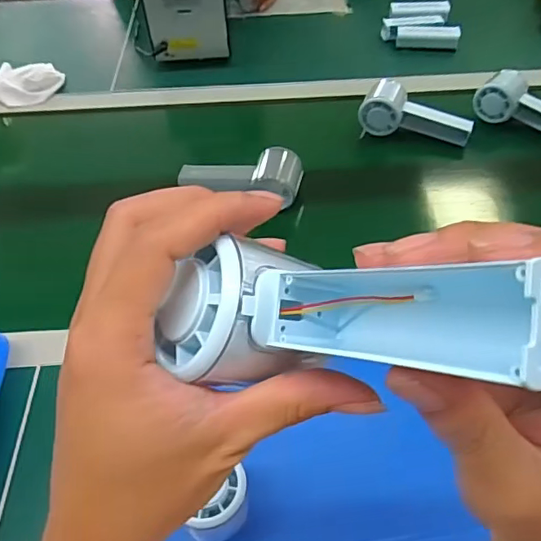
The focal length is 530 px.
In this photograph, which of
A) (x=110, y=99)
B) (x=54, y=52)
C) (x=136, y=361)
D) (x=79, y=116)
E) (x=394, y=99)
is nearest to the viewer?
(x=136, y=361)

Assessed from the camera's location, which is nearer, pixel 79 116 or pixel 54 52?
pixel 79 116

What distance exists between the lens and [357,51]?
3.003ft

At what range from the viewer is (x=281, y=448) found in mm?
458

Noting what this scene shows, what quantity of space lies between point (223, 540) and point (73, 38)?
3.560ft

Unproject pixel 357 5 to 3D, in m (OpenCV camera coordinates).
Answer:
(0.167, -0.507, 1.020)

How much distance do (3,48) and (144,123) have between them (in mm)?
481

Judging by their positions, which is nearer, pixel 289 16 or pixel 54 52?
pixel 289 16

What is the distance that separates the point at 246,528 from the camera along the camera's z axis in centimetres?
42.7

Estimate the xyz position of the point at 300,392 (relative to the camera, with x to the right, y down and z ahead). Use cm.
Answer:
(1.0, 4.2, 18.4)

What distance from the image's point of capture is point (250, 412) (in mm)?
184

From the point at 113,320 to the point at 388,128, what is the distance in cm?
64.3

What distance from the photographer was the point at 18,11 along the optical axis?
114.9 centimetres

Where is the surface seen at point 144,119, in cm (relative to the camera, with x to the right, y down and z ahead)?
(-22.0, -26.3, 93.9)

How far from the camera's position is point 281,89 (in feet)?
2.75

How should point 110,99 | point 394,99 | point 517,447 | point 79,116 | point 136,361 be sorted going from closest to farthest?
point 517,447
point 136,361
point 394,99
point 110,99
point 79,116

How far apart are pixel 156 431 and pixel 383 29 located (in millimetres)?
906

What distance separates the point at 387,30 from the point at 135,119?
0.46m

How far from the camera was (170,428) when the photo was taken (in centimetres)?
18.0

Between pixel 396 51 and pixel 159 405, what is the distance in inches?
34.52

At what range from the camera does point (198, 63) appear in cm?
92.0

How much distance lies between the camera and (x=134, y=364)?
0.582 ft

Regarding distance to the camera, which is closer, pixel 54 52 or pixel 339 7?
pixel 339 7
